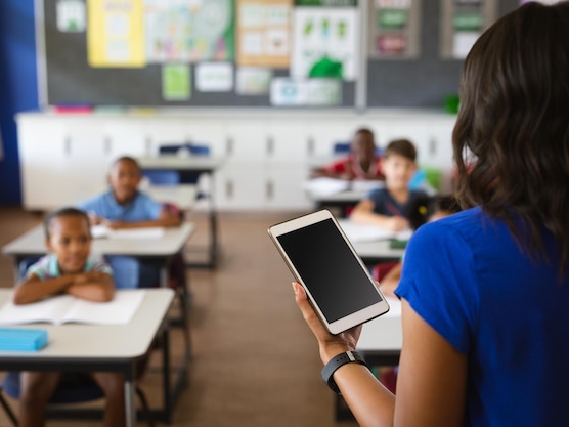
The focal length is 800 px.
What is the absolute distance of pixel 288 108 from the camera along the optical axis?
7594 millimetres

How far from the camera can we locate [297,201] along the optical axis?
7457 millimetres

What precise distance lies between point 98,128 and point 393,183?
4.09 m

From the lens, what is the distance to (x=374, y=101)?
755 cm

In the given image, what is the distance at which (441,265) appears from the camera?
3.09 feet

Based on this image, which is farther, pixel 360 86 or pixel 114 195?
pixel 360 86

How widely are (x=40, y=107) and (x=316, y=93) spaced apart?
263cm

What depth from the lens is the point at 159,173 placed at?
16.8 feet

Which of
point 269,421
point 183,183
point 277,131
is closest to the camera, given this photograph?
point 269,421

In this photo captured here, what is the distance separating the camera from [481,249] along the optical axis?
930 mm

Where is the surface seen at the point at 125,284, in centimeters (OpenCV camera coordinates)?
(-59, 26, 299)

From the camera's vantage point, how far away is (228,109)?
766 cm

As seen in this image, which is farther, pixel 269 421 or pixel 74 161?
pixel 74 161

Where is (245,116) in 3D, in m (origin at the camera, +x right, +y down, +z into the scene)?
(-0.36, -0.89, 7.38)

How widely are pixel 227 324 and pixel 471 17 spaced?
14.1 feet

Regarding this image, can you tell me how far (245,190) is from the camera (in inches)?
292

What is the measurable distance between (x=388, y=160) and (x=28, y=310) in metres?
1.99

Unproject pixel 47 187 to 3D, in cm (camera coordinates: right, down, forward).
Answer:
(-217, -23, 736)

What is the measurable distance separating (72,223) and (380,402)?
1.88 meters

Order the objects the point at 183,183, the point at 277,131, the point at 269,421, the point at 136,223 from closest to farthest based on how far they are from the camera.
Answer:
1. the point at 269,421
2. the point at 136,223
3. the point at 183,183
4. the point at 277,131

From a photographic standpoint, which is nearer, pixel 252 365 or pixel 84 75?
pixel 252 365

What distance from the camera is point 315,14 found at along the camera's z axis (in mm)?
7429

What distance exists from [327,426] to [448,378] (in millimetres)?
2310
